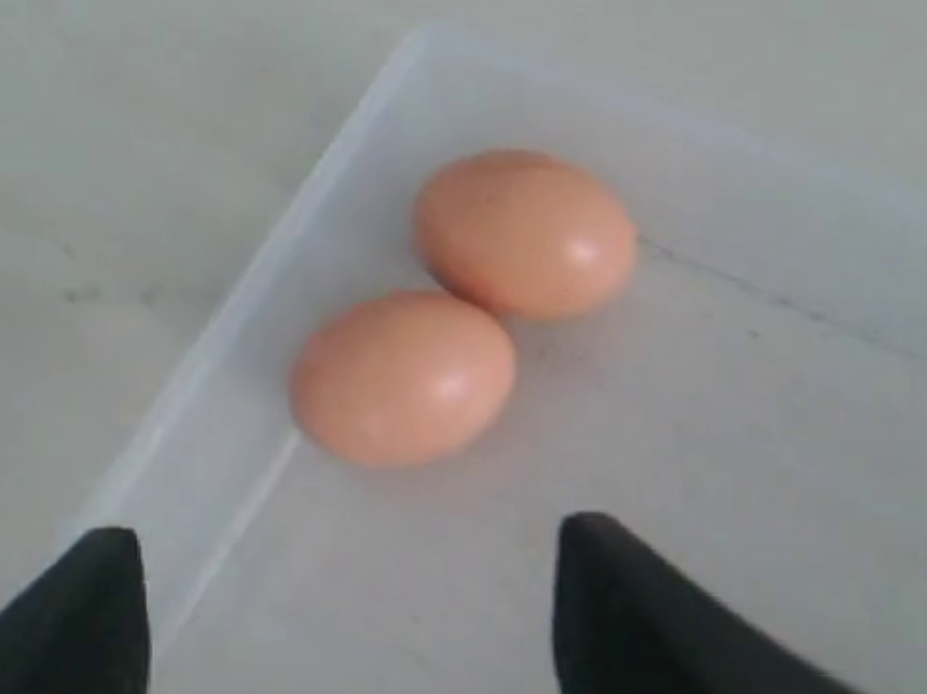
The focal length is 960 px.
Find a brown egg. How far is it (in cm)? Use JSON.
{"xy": [401, 380], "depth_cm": 22.9}
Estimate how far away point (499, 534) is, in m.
0.249
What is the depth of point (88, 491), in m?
0.292
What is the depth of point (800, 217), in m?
0.258
